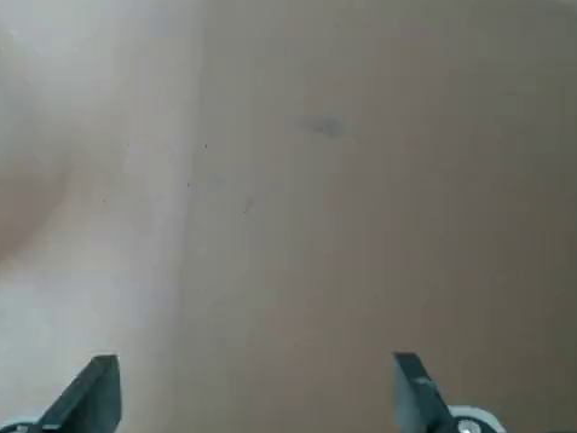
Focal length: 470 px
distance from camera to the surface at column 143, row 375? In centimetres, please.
Approx. 65.0 cm.
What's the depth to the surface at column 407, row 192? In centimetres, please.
Approx. 64.5 cm.
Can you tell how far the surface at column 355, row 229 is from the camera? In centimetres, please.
Approx. 64.6 cm.
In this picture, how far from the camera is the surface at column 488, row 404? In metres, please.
Approx. 0.668 m.
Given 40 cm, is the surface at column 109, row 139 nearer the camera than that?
Nope.
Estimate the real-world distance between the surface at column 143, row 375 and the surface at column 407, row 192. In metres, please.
Approx. 0.441 m.
